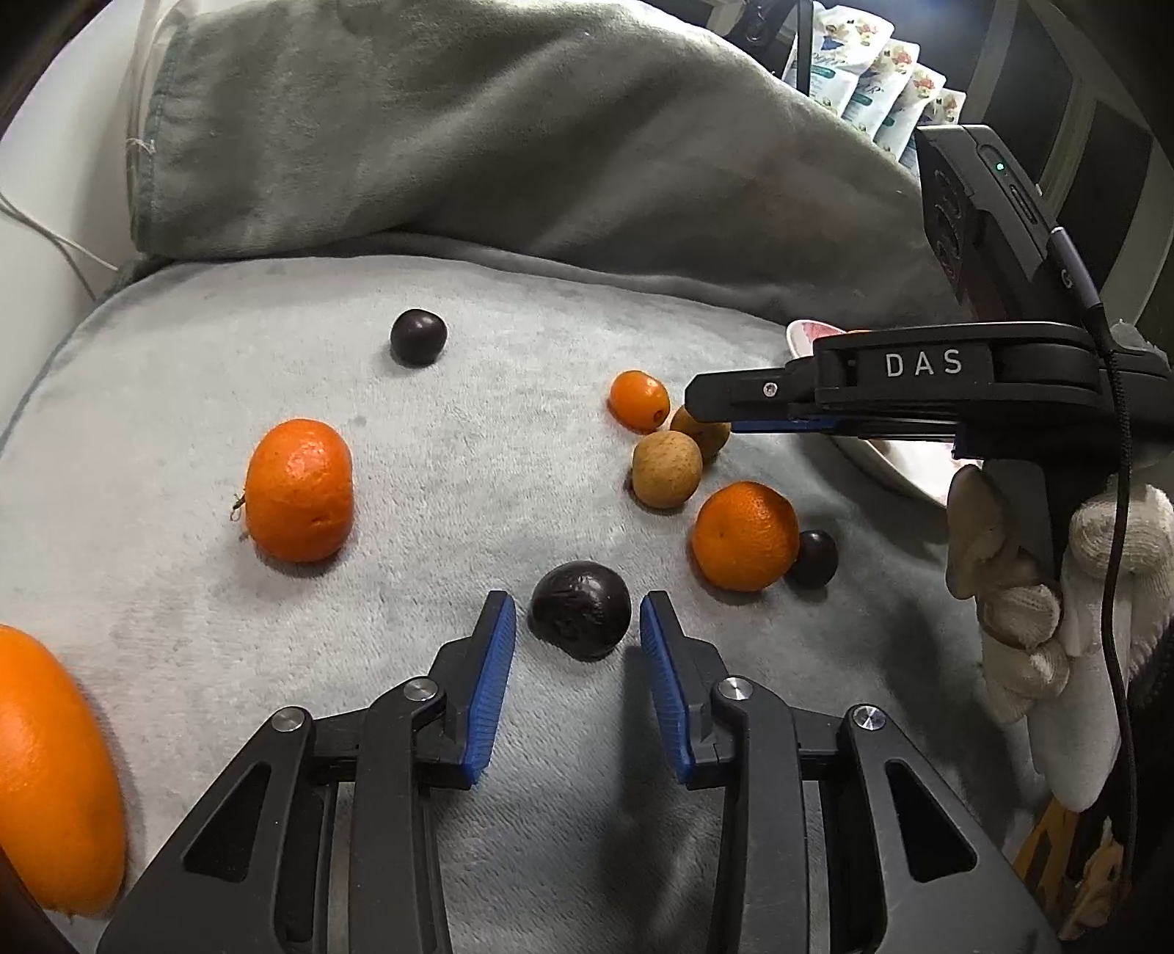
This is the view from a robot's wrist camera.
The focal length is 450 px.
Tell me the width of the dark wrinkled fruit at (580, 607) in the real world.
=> About 2.7 cm
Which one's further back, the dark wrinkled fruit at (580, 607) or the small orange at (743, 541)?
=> The small orange
